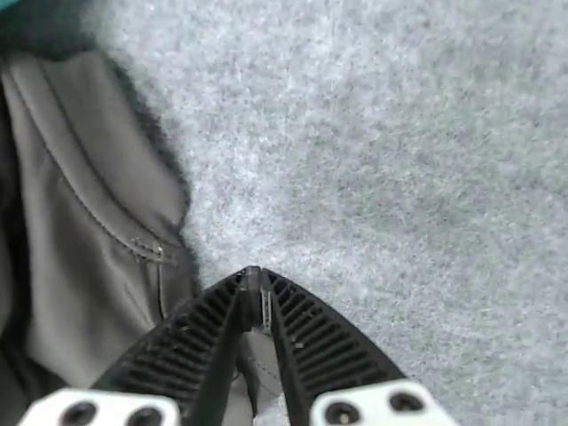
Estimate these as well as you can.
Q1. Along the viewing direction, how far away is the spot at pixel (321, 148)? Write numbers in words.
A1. thirteen centimetres

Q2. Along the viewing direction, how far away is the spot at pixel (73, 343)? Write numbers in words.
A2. twelve centimetres

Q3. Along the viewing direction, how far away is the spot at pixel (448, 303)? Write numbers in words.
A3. fifteen centimetres

